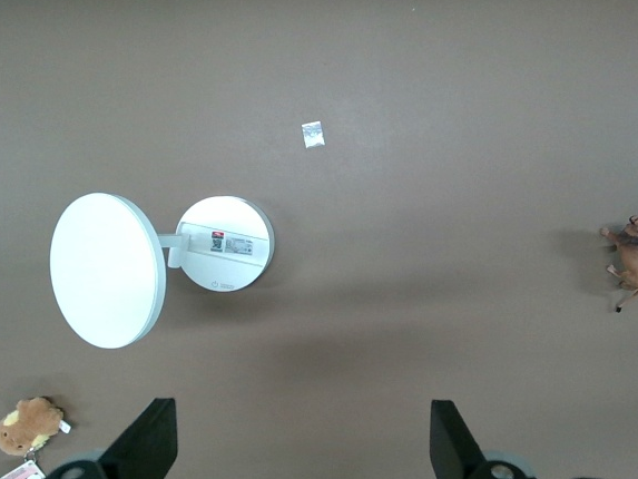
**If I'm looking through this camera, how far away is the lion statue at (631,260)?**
0.513m from the camera.

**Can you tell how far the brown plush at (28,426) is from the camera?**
Around 0.562m.

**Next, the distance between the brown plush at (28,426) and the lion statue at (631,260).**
Approximately 0.792m.

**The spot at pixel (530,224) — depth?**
Looks like 0.543m.

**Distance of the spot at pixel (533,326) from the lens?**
0.555m, roughly.

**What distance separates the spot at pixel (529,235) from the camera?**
Looks like 0.544m.

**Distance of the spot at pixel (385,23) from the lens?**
Somewhere near 0.526m.

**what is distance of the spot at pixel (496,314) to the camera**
Depth: 0.556m.

